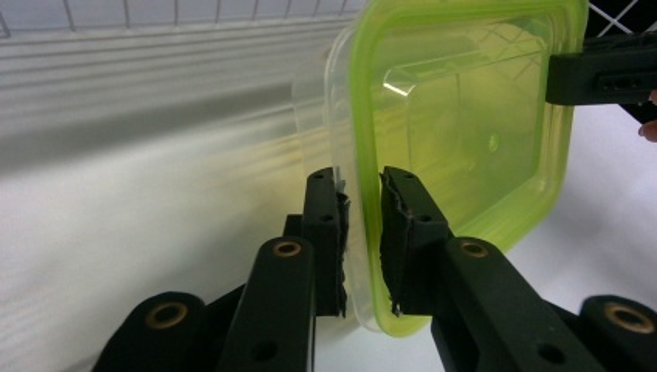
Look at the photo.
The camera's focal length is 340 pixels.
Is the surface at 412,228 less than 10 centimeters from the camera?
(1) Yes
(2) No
1

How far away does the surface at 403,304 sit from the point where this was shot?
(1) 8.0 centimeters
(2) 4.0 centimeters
1

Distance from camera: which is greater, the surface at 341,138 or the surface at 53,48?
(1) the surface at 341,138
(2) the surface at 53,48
2

